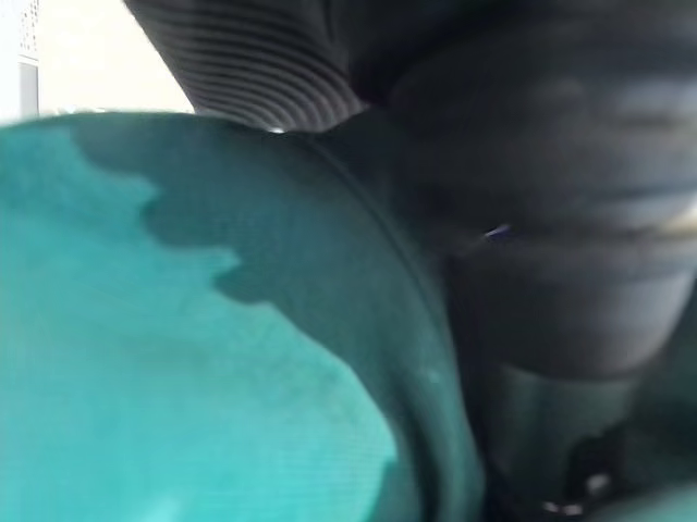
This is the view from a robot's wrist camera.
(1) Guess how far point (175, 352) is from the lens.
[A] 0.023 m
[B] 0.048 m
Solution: [B] 0.048 m
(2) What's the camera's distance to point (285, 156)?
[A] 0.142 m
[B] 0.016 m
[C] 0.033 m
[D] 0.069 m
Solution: [D] 0.069 m
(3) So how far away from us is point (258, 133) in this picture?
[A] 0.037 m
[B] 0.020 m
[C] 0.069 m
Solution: [C] 0.069 m
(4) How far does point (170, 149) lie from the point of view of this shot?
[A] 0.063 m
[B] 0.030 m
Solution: [A] 0.063 m
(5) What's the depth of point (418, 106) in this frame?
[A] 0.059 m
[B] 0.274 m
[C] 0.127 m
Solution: [A] 0.059 m
